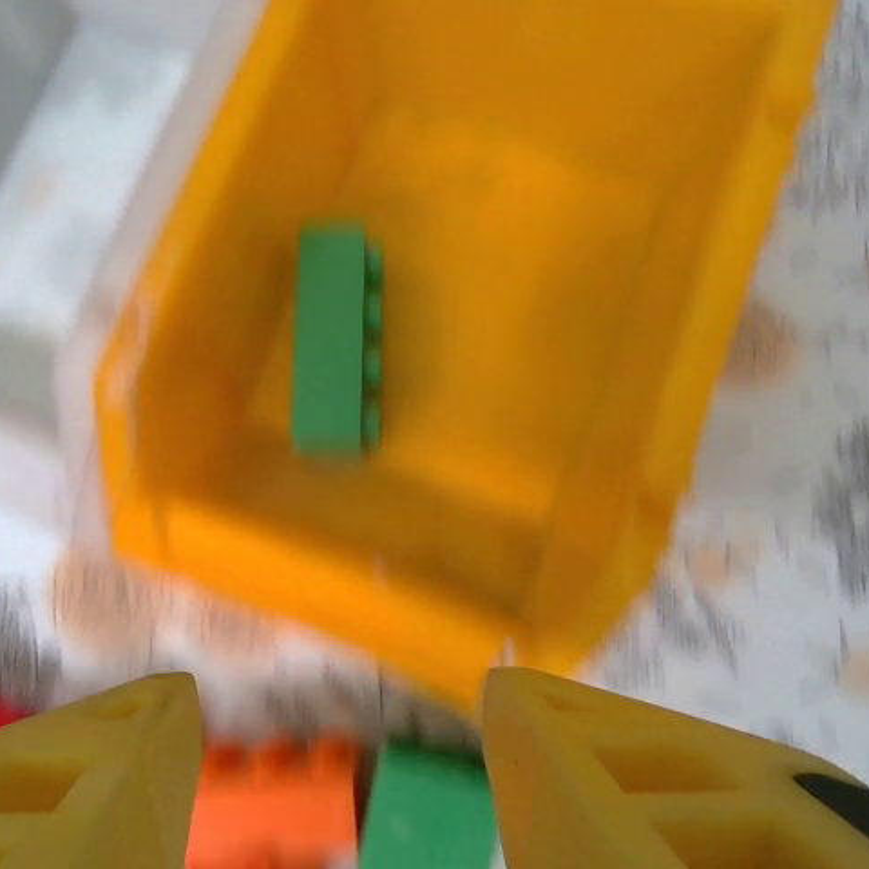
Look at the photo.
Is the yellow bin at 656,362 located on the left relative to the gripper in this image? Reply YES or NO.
NO.
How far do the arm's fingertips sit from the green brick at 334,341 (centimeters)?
11.6 centimeters.
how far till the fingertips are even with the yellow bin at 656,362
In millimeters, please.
80 millimeters.
